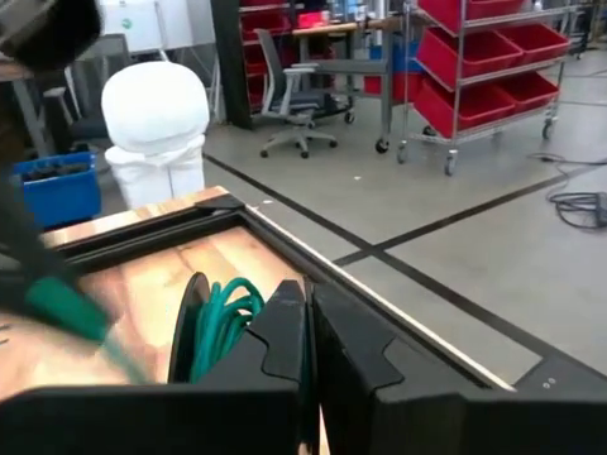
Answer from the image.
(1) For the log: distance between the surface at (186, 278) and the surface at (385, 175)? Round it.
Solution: Straight line: 2.6 m.
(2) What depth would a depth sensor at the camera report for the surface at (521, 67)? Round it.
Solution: 2.9 m from the camera.
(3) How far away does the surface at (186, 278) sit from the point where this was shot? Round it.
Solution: It's about 0.5 m away.
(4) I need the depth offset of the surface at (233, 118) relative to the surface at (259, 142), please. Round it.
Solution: Just about 0.7 m.
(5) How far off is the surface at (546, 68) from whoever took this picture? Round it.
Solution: It's about 3.3 m away.
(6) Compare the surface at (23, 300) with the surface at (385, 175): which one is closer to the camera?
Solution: Closer: the surface at (23, 300)
